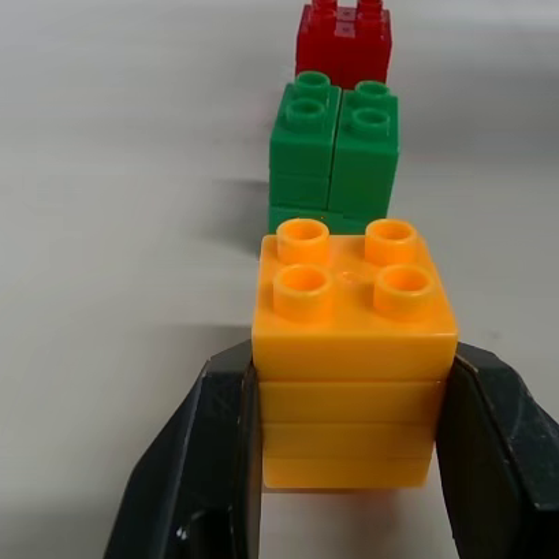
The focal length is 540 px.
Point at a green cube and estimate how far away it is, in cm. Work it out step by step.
Pixel: (304, 133)
Edges: (277, 120), (335, 127)
Size in the image = sqrt((335 - 277)^2 + (127 - 120)^2) = 58 px
Actual size: about 1.4 cm
Depth = focal length * actual size / size in the image = 540 * 1.4 / 58 = 13.0 cm
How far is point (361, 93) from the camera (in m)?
0.141
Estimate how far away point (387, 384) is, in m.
0.088
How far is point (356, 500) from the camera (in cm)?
9.4
